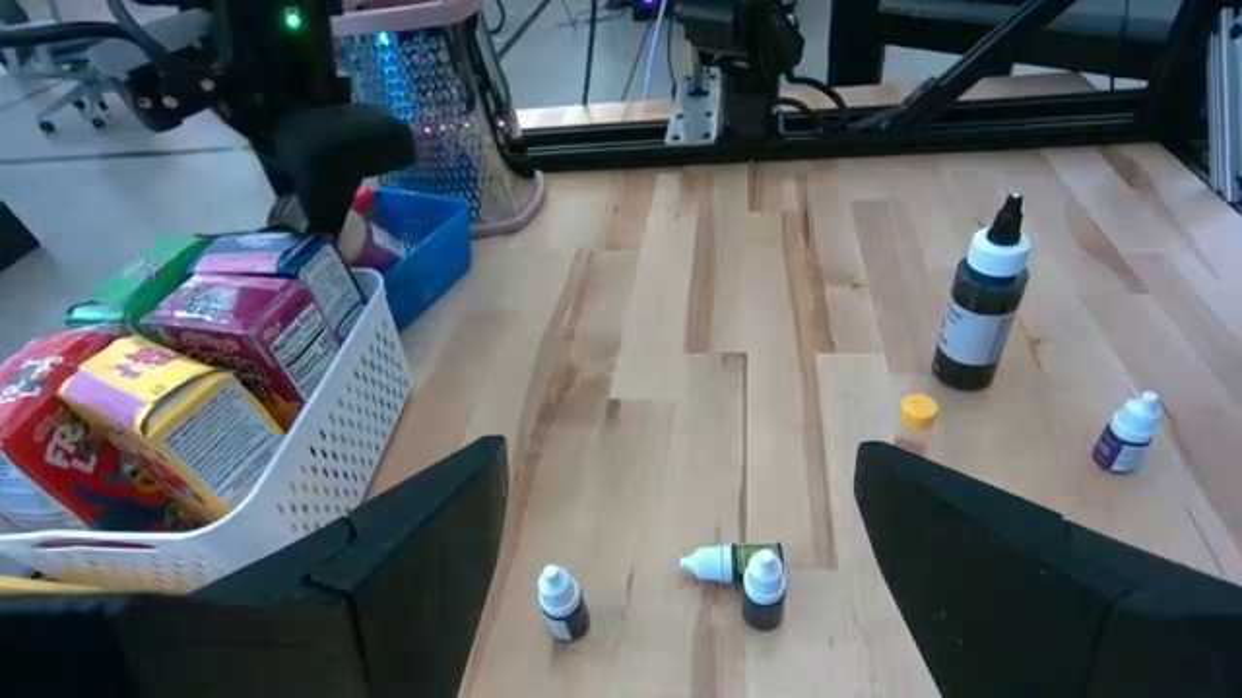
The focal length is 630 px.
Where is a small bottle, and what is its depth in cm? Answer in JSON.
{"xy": [1132, 427], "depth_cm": 30.2}
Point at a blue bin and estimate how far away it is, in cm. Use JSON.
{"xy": [424, 220], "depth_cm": 52.5}
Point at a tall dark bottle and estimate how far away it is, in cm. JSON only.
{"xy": [990, 280], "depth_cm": 32.5}
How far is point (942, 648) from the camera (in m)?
0.083
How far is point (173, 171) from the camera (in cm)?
303.4
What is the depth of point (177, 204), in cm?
275.6
